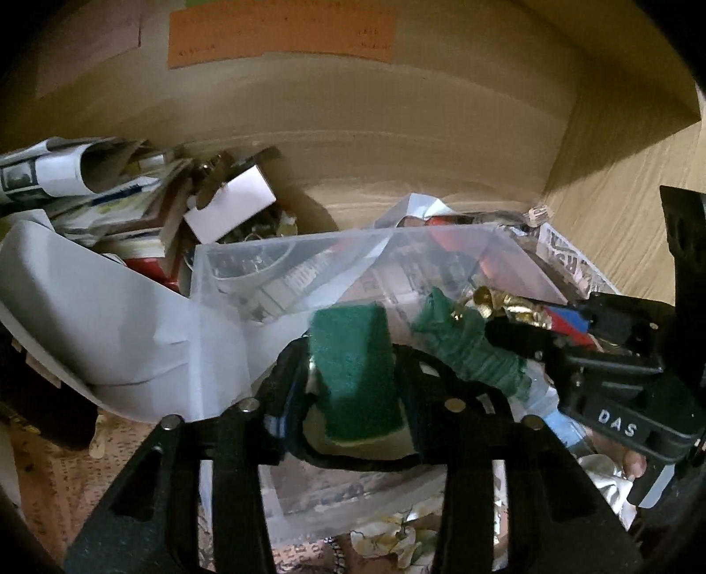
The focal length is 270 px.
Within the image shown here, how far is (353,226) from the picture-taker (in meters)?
0.33

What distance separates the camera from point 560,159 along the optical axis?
0.31 m

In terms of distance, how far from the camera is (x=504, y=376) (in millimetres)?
168

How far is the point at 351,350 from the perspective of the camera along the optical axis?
0.357ft

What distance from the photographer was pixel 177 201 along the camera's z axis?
174mm

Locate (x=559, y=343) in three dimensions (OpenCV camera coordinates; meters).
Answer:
(0.101, 0.028, 0.102)

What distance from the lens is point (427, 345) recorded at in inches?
7.98

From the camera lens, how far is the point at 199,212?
18.2 centimetres

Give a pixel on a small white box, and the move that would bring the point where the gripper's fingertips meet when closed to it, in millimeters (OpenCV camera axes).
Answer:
(230,205), offset (-94, -97, 58)

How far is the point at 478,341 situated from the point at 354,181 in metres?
0.21

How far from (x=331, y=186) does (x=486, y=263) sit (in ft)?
0.60

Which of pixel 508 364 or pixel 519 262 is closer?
pixel 508 364

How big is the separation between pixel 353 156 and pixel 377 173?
0.04 meters

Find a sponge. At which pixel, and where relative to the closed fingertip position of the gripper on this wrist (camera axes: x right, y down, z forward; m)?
(356,370), offset (0.002, -0.001, -0.025)

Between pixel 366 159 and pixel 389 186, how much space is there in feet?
0.15

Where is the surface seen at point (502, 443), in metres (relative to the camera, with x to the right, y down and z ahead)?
(0.046, 0.048, 0.063)

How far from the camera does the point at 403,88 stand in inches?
8.56

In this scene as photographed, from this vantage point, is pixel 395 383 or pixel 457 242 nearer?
pixel 395 383

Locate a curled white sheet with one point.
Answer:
(110, 318)

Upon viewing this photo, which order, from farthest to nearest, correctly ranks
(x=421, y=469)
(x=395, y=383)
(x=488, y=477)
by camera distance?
(x=421, y=469) > (x=395, y=383) > (x=488, y=477)
